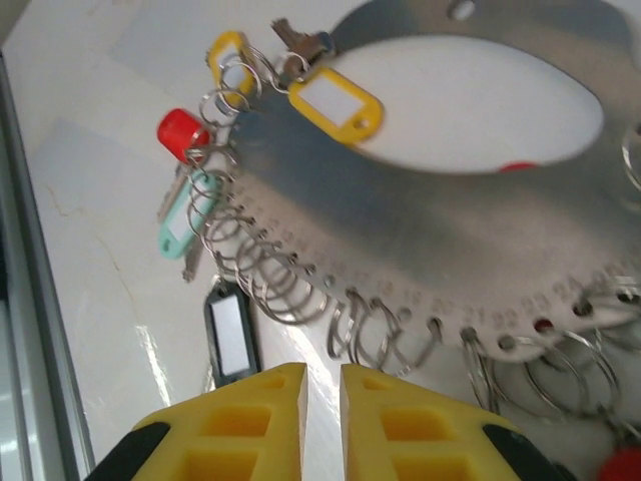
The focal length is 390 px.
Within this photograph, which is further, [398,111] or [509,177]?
[398,111]

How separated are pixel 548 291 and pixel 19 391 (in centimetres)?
29.4

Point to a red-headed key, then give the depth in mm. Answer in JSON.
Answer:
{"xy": [180, 130], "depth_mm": 209}

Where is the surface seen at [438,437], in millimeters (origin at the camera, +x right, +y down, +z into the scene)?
(21, 34, 68)

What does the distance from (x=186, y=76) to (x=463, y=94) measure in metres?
0.162

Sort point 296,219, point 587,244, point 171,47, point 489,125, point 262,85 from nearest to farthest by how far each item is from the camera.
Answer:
point 587,244, point 489,125, point 296,219, point 262,85, point 171,47

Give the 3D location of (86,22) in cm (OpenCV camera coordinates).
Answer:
(-19.2, -18.1, 32.3)

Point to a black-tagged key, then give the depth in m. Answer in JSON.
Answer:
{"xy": [230, 336], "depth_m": 0.159}

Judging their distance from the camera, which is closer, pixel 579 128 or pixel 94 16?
pixel 579 128

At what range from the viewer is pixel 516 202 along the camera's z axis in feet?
0.380

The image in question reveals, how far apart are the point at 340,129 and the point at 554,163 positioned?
0.076 metres

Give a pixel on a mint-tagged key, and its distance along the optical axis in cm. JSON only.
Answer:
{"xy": [188, 222], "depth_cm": 18.9}

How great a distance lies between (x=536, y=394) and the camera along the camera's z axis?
0.102 metres

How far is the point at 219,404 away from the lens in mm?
71

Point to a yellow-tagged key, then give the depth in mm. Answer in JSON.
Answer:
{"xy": [336, 105], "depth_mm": 159}

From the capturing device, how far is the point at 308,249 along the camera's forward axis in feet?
0.487

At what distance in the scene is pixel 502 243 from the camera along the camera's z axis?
11.5cm

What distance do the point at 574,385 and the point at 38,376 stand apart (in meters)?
0.280

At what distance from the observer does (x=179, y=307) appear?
0.597 feet

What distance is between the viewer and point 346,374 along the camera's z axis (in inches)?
3.27

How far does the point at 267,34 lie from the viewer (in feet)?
0.646
